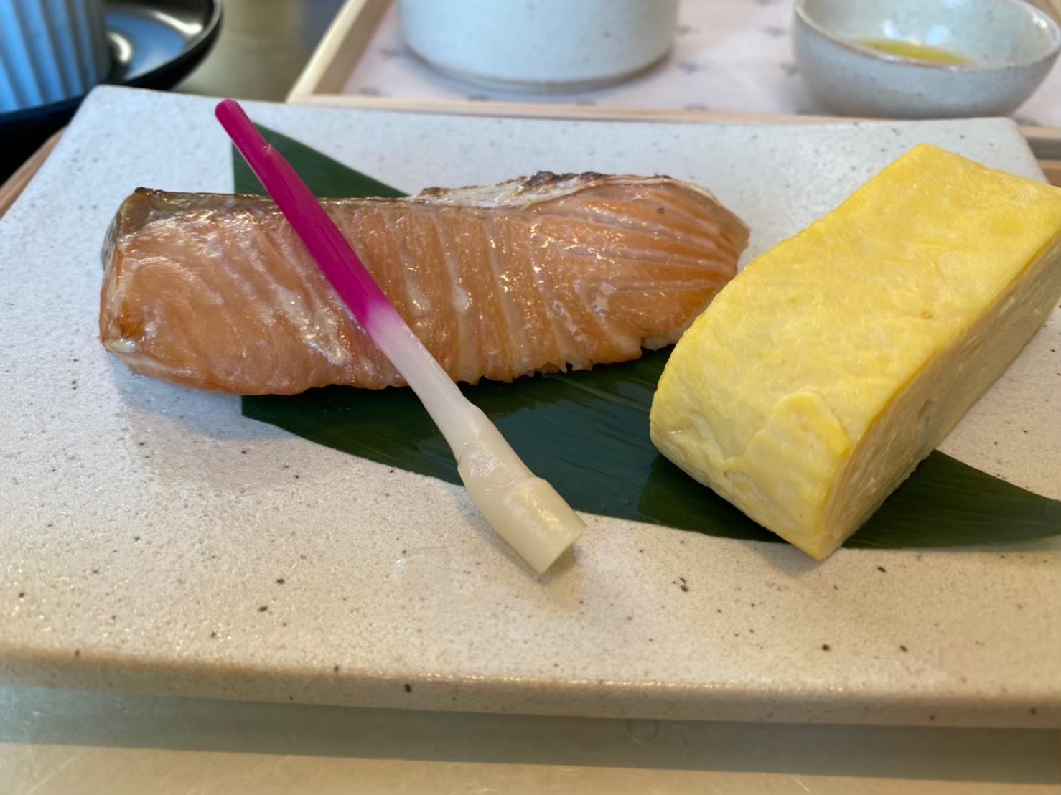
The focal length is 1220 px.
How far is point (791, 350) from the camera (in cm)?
18.2
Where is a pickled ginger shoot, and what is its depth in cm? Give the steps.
Position in the image: (421, 370)
Opposite edges: (223, 103), (557, 557)
Span in pixels = sqrt((557 - 223)^2 + (557 - 103)^2) = 564 px
Physical span ≈ 9.3 cm
Distance = focal length * physical span / span in pixels = 1220 * 9.3 / 564 = 20.1 cm
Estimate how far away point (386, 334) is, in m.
0.206
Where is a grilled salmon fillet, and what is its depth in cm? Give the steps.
Position in the image: (428, 267)
Opposite edges: (100, 304), (736, 257)
Span in pixels = sqrt((736 - 100)^2 + (304 - 257)^2) = 638 px
Physical span ≈ 11.4 cm
Distance = focal length * physical span / span in pixels = 1220 * 11.4 / 638 = 21.8 cm
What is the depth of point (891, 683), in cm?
17.3
